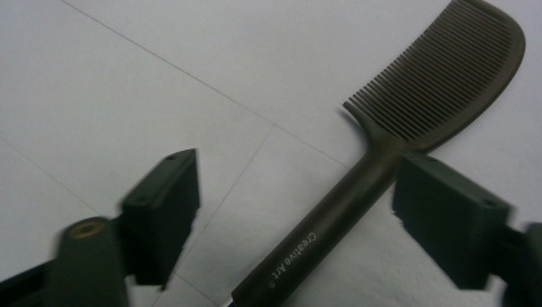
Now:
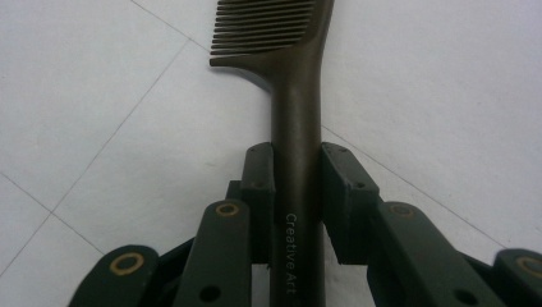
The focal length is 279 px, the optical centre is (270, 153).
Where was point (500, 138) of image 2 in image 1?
out of view
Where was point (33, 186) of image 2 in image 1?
hidden
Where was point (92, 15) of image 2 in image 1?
[197, 109]
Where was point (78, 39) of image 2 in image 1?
[187, 128]
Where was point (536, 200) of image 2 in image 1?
out of view
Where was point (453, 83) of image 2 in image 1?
[499, 153]
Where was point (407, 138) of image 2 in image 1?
hidden
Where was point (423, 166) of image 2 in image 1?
hidden
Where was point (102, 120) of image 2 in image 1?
[211, 195]
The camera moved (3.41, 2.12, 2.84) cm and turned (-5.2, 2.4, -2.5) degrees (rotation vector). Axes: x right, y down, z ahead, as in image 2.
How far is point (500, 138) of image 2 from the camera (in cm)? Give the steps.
Match in image 1: out of view, so can't triangulate
Depth ~ 11.3 cm
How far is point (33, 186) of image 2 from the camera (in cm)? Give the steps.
Match in image 1: hidden, so can't triangulate
Depth ~ 11.6 cm
